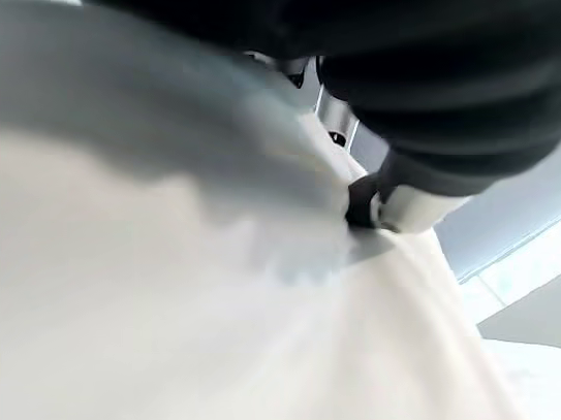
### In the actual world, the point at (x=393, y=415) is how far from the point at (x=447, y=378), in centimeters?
3.0cm

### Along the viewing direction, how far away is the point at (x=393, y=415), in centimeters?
9.9cm

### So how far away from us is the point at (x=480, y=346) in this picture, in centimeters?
13.3cm

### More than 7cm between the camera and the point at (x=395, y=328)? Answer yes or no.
yes

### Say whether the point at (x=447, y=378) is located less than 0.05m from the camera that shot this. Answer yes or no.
no

